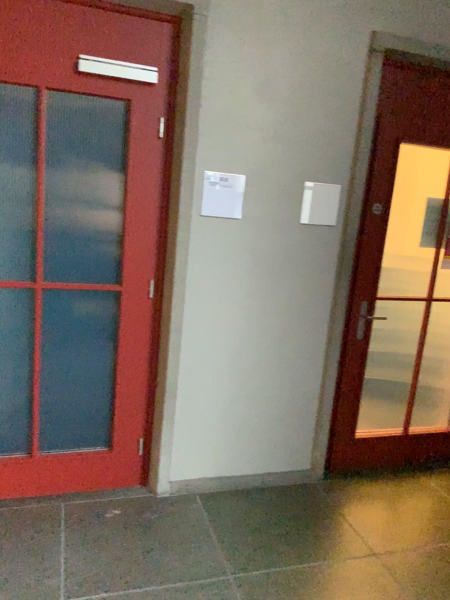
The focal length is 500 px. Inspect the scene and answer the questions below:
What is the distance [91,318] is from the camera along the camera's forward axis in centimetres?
245

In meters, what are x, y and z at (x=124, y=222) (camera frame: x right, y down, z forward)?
(-0.48, -0.34, 2.40)

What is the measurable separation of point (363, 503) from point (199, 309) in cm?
141

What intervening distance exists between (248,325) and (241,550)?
1.08 metres

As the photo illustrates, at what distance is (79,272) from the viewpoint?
242 centimetres

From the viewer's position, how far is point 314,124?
2527mm

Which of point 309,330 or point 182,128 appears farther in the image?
point 309,330

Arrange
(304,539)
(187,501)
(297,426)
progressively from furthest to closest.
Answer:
(297,426) > (187,501) > (304,539)

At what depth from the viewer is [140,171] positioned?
7.84ft

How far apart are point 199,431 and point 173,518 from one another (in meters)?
0.45

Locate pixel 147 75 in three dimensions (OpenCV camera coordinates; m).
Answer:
(-0.35, -1.01, 2.29)

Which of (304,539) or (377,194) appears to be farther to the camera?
(377,194)

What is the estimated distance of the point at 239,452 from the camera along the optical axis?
9.20 feet

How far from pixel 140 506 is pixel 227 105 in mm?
2049

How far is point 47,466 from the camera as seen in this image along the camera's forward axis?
253 cm

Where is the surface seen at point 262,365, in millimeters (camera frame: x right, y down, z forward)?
(210, 396, 2727)

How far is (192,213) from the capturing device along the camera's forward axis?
95.4 inches

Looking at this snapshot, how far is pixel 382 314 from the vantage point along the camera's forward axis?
2961 millimetres

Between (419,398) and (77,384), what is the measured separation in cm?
210

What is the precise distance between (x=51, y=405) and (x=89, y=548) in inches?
27.3

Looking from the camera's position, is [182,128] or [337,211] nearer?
[182,128]

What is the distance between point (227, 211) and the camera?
2.48 metres

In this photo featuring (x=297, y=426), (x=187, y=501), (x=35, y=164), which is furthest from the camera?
(x=297, y=426)
